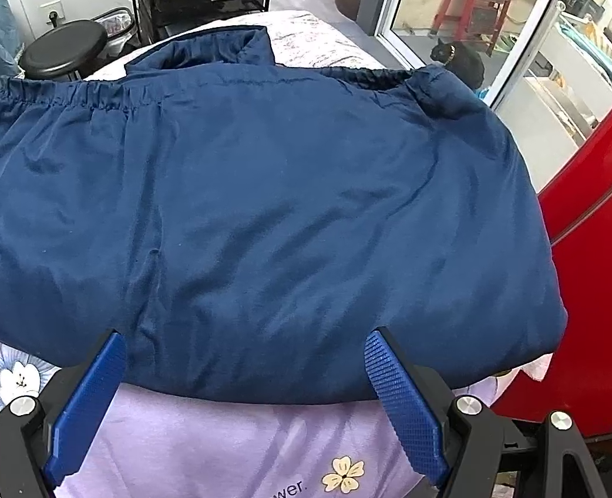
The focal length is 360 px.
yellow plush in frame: no
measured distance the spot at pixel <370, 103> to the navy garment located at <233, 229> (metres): 0.16
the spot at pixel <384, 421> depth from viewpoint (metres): 0.29
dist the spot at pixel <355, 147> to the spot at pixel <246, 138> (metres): 0.07
